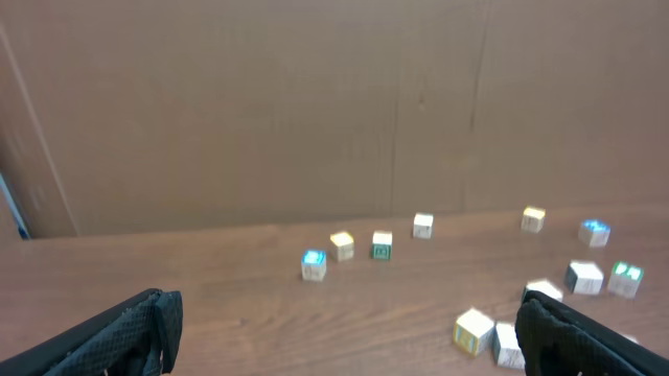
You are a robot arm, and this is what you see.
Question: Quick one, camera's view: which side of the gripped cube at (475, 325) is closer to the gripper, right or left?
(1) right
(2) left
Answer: 2

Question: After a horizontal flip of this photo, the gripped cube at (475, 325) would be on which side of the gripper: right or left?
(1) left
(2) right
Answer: 1

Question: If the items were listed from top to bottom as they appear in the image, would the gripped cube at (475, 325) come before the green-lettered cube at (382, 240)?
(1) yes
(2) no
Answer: 2

